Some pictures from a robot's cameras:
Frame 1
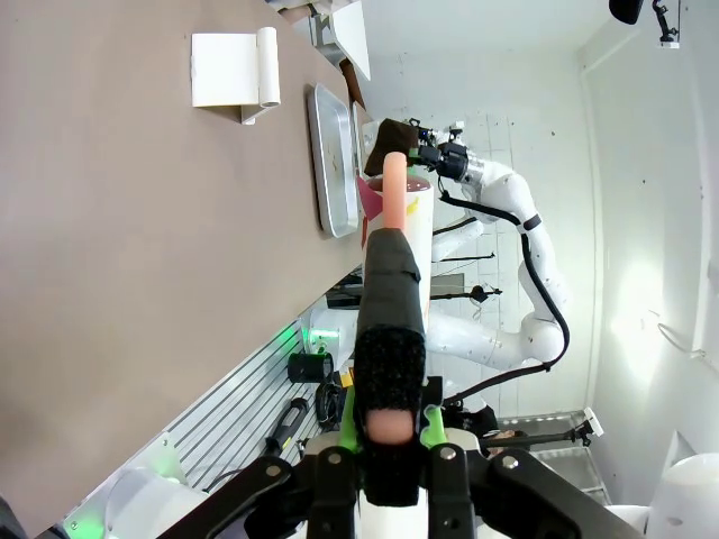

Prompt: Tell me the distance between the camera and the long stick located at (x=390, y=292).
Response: 119 millimeters.

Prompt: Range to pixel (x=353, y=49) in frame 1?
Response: 1418 millimeters.

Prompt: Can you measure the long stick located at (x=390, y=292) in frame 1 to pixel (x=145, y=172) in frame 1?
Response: 345 millimeters.

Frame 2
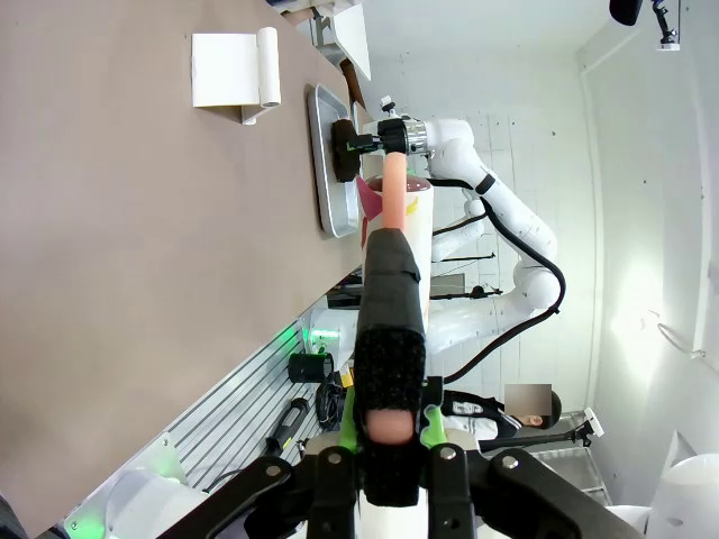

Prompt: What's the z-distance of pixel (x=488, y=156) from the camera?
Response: 3910 millimeters.

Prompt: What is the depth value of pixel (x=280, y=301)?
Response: 669 millimeters.

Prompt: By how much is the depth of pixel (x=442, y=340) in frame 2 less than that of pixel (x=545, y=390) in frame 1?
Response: 3079 millimeters.

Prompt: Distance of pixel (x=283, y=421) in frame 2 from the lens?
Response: 942 millimeters.

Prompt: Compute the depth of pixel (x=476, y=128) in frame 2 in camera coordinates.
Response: 3890 millimeters.

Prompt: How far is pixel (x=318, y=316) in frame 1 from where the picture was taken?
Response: 1197 millimeters.

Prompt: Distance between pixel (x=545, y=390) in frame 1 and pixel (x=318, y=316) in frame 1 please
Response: 3837 millimeters.

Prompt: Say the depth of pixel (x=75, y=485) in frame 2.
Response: 234 millimeters.

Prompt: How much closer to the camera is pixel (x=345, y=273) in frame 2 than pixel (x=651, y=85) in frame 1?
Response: 1164 millimeters.

